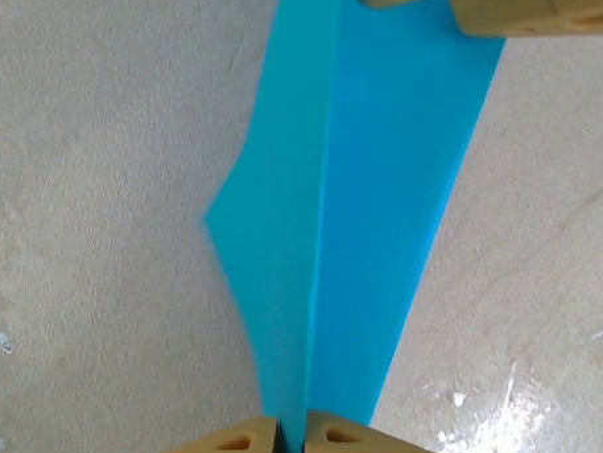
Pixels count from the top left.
What's the range from the camera to the spot at pixel (294, 424)? Answer in centimetres. Return JSON. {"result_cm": 8.4}
What's the distance to the spot at pixel (396, 99) from the camera position? Answer in centimetres. Return JSON. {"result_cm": 15.3}
What's the distance to the spot at pixel (512, 396) from the camera position? Answer in centimetres. Return JSON. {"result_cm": 14.3}
The spot at pixel (591, 314) is less than 30 centimeters from camera, true? Return JSON. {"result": true}
Tell me how far into the scene the spot at pixel (482, 227) sits, measured from the camera. Answer in centimetres. Return JSON. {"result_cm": 15.5}
Estimate the camera's range to the spot at pixel (548, 71). Answer in centimetres. Return JSON. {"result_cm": 17.4}
If you stretched a string from the spot at pixel (512, 396) straight to the spot at pixel (428, 164), how long would it be? Answer in centimetres. Return JSON. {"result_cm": 7.0}
